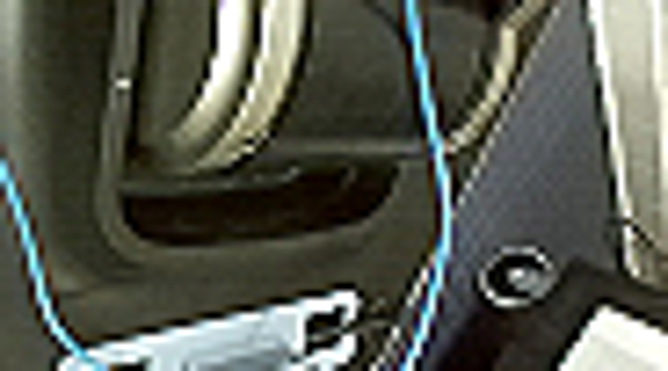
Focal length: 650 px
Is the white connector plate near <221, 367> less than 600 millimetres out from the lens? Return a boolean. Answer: true
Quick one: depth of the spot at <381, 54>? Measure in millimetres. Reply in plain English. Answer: About 268 millimetres from the camera.
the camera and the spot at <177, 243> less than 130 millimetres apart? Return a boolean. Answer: false
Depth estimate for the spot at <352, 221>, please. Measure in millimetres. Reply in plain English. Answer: Depth: 389 millimetres.
